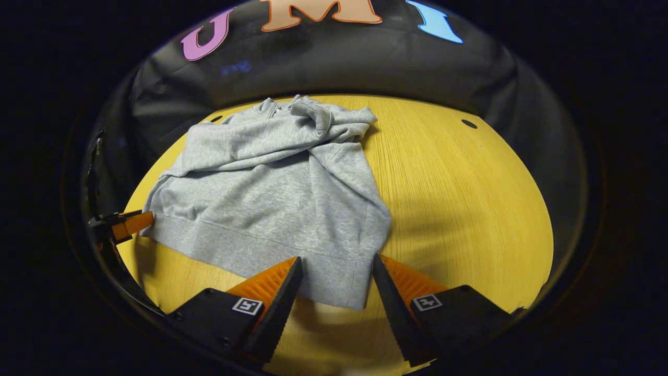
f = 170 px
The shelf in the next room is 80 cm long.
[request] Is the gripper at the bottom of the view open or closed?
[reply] It is open.
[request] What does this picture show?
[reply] A wide-angle view shows a partly folded grey sweatshirt on a yellow wooden table, with orange and black gripper fingers in front and colourful letters on a dark backdrop behind.
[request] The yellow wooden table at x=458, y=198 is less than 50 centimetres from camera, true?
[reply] Yes
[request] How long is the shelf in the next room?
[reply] The shelf in the next room is 80 cm long.
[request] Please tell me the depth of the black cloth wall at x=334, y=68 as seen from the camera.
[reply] 39.0 centimetres
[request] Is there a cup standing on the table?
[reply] No, there is no cup on the table.
